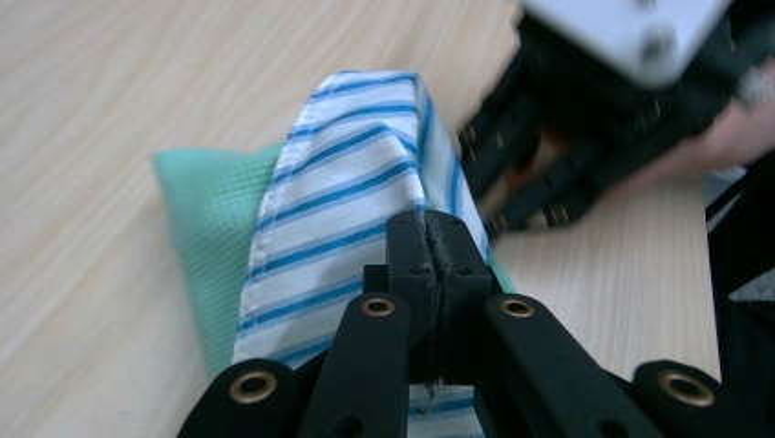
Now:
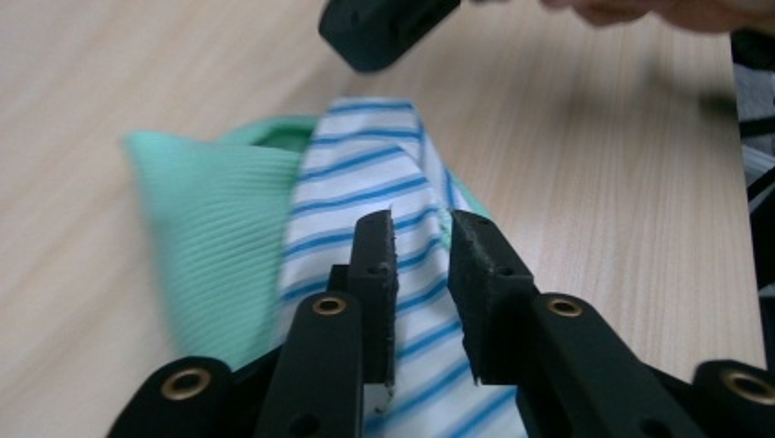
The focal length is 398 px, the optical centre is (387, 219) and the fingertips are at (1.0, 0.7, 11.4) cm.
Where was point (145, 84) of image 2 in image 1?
[177, 112]
